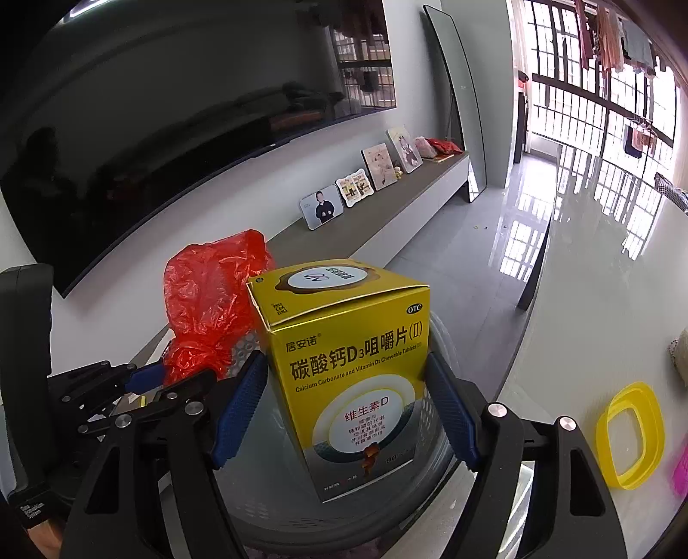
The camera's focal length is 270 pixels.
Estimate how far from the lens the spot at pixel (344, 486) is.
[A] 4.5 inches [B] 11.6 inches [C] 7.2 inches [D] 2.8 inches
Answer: [A] 4.5 inches
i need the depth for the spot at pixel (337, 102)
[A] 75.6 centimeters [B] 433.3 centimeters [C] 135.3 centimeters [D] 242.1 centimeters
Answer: [A] 75.6 centimeters
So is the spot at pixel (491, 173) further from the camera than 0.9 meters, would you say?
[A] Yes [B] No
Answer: [A] Yes
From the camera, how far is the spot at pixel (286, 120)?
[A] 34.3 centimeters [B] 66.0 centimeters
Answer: [B] 66.0 centimeters
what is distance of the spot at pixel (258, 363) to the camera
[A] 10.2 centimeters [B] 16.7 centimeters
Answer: [A] 10.2 centimeters
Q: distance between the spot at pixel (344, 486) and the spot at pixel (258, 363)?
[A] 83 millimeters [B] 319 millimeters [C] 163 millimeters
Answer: [A] 83 millimeters
